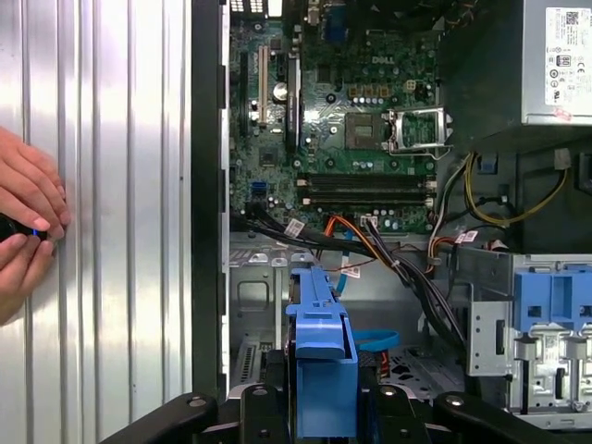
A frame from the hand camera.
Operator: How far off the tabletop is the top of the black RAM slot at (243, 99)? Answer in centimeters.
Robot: Its top is 2.1 cm up.
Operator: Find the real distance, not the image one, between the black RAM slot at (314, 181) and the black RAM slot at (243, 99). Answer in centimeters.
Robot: Best guess: 12.3 cm.
